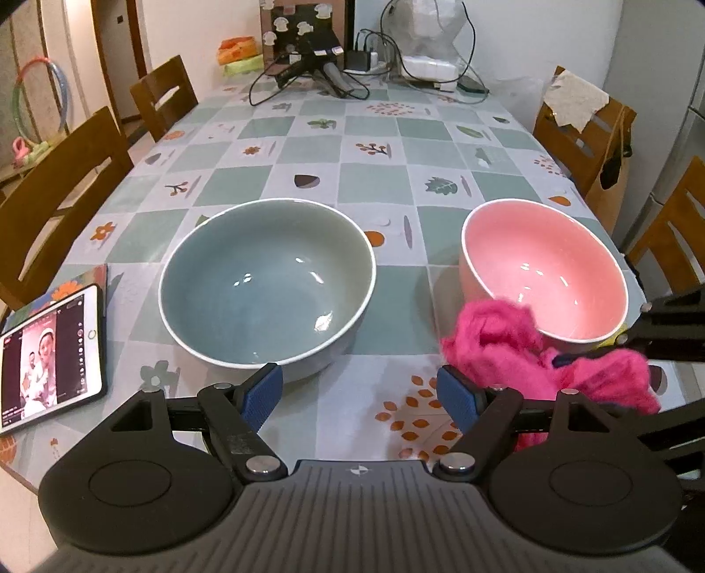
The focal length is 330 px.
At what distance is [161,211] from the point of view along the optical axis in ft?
1.283

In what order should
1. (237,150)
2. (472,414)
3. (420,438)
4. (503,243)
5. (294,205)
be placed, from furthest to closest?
(237,150)
(503,243)
(294,205)
(420,438)
(472,414)

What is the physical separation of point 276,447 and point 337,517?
0.198m

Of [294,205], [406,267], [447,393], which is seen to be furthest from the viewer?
[406,267]

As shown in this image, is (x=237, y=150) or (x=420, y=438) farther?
(x=237, y=150)

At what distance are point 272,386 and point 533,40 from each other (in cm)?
134.0

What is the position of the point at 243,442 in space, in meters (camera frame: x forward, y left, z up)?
(0.069, 0.028, -0.036)

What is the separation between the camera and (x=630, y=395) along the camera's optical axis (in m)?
0.106

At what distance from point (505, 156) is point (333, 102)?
0.385m

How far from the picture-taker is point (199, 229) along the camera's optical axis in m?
0.247

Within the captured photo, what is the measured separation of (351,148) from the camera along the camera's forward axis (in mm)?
496

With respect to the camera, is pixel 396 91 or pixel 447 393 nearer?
pixel 447 393

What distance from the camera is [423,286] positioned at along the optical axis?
0.317 m

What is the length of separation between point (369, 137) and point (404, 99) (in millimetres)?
249

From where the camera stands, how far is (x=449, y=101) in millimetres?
692

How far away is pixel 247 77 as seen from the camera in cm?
84.3

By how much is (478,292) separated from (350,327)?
94mm

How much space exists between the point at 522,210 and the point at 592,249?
3.20 inches

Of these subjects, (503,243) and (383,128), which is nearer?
(503,243)

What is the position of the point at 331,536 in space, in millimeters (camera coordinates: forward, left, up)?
(41, 5, -38)

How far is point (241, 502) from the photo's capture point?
0.047 metres

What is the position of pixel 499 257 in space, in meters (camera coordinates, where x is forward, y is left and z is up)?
(0.303, -0.135, 0.033)

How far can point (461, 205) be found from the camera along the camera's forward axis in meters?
0.407
